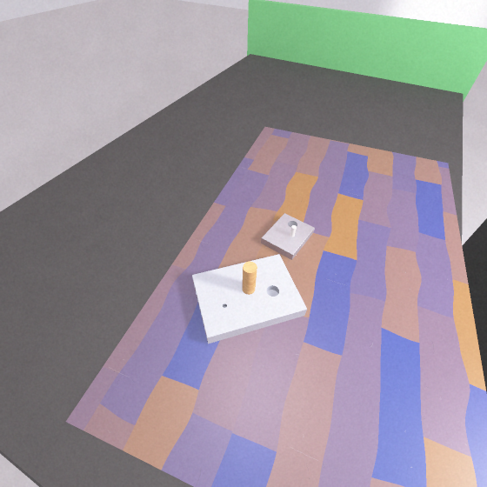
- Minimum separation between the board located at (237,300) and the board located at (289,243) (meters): 0.014m
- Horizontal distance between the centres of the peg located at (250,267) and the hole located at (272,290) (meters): 0.030m
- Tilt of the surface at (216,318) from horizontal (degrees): 0°
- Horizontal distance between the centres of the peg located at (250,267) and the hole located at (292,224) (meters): 0.136m
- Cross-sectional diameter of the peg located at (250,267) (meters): 0.016m
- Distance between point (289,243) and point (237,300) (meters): 0.120m
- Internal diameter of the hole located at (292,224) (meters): 0.015m
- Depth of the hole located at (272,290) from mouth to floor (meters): 0.010m
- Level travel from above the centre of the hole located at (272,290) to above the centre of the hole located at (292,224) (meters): 0.126m
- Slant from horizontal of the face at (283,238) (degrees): 0°
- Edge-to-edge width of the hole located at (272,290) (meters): 0.016m
